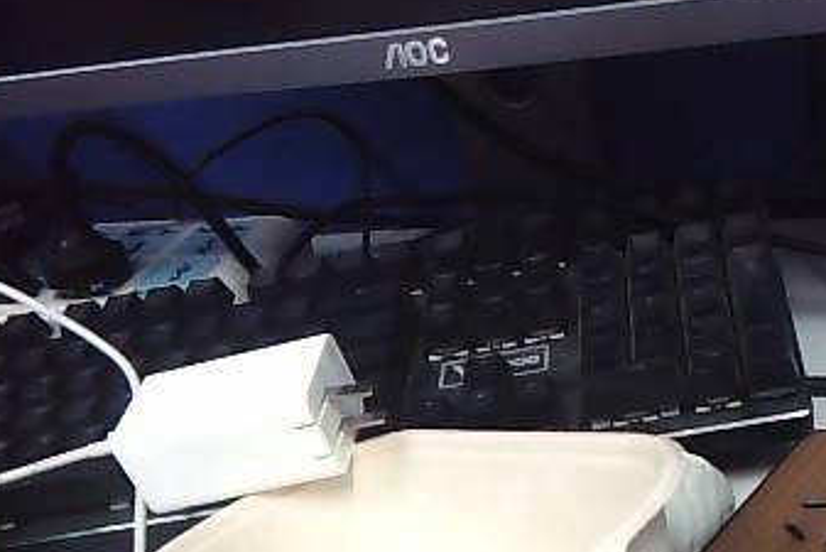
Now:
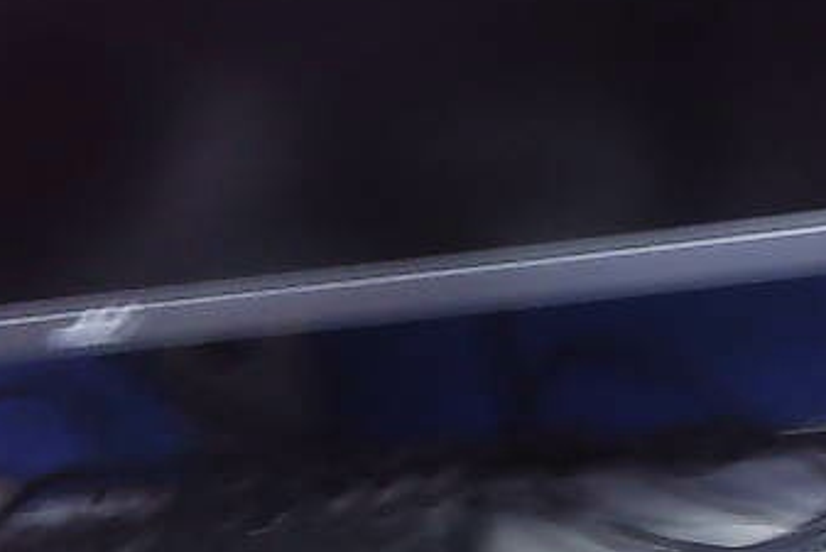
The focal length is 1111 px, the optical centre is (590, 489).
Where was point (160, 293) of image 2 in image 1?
[489, 9]
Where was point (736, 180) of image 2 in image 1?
out of view
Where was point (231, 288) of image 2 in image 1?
[562, 4]
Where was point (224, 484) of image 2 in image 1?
[521, 217]
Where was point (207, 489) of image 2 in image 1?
[504, 222]
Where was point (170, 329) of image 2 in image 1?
[498, 50]
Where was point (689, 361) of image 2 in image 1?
out of view
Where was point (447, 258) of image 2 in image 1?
out of view
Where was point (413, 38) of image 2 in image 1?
out of view
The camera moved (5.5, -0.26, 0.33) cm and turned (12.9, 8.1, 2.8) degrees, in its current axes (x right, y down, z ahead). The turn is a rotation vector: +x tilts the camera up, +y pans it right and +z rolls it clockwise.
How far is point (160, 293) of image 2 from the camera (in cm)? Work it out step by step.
In image 1: (489, 9)
Lens distortion: small
With the camera's turn undone = (489, 9) rotated by (-12.9, -8.1, -2.8) degrees = (323, 285)
Parallax in x = 323 - 160 = 163 px
Pixels from centre = 323 - 590 = -267 px
Depth = (focal length × move right - pixels from centre × move ahead) / parallax = (1111 × 5.5 - (-267) × 0.33) / 163 = (6110.5 - (-88.11)) / 163 = 6198.61 / 163 = 38.0 cm
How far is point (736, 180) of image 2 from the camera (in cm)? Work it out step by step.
In image 1: out of view, so can't triangulate
Estimated depth ≈ 36.1 cm
